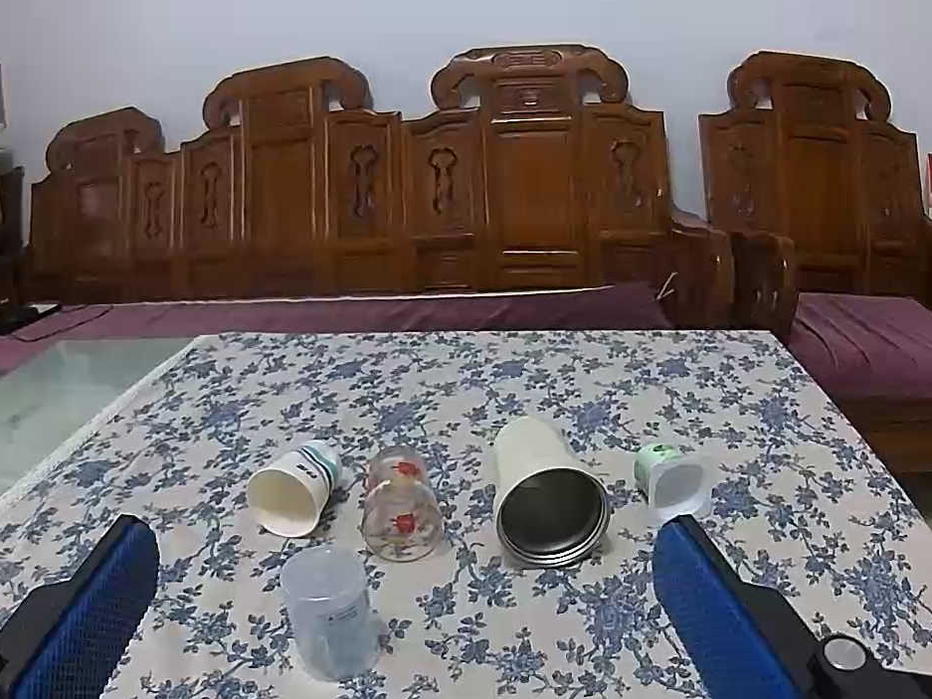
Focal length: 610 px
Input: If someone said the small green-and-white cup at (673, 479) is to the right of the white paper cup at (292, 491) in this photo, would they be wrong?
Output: no
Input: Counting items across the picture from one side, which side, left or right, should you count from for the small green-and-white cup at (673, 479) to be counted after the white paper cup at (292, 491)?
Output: left
